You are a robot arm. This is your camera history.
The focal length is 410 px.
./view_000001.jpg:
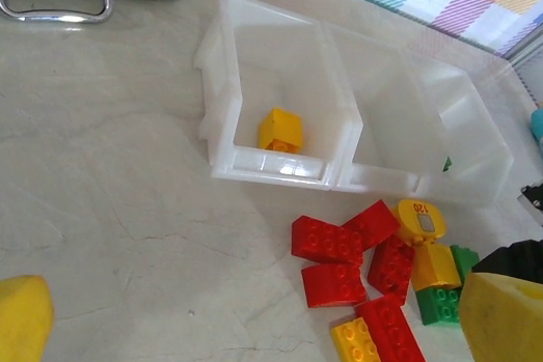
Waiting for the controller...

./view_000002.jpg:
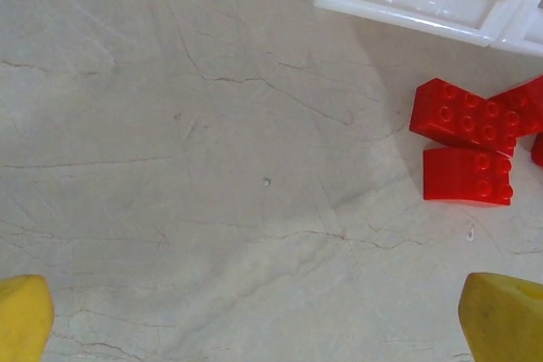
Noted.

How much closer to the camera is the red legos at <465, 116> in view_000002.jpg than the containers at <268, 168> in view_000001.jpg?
103 mm
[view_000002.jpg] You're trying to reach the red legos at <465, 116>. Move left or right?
right
